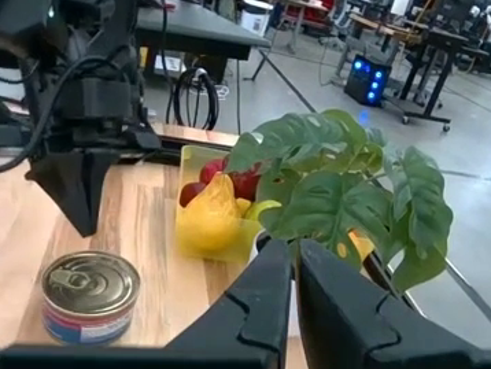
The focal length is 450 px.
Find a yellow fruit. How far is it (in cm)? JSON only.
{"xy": [209, 221], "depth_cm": 52.0}
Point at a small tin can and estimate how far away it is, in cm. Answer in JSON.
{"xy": [89, 280], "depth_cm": 37.9}
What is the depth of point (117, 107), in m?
0.391
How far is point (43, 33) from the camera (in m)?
0.354
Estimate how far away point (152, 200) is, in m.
0.625
